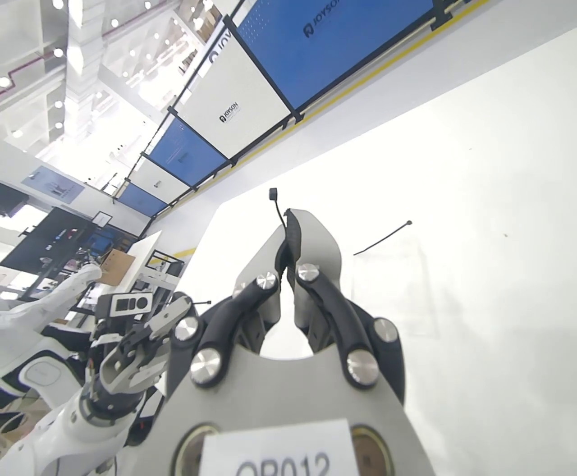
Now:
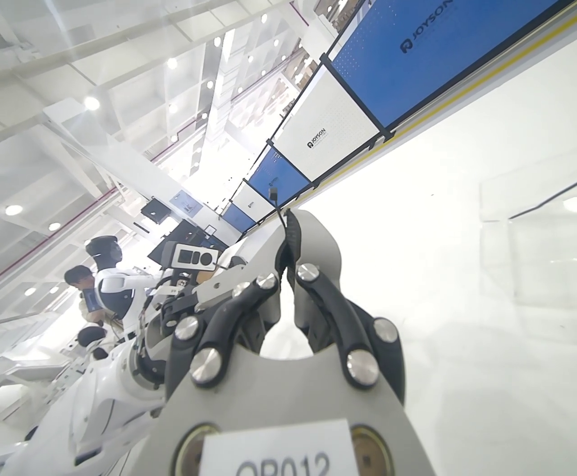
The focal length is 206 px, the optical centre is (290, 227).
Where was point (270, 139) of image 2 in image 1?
[173, 107]
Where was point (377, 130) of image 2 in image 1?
[288, 111]
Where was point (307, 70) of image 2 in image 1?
[208, 16]
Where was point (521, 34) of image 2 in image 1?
[393, 43]
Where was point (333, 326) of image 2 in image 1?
on the gripper
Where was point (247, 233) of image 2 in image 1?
[158, 217]
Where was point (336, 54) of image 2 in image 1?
[241, 20]
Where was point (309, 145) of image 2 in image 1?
[221, 119]
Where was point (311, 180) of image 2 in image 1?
[228, 157]
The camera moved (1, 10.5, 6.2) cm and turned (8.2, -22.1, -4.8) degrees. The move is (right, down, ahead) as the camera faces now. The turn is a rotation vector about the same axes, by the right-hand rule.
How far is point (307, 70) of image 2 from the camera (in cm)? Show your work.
Match in image 1: (208, 16)
Lens distortion: small
With the camera's turn undone = (208, 16) rotated by (-8.2, 22.1, 4.8) degrees = (309, 76)
Disparity in y = 76 - 70 = 6 px, too small to triangulate
Depth by eye ~ 613.3 cm
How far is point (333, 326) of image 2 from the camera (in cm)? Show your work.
Match in image 1: it moves with the camera, so can't triangulate
Depth by eye ~ 6.9 cm
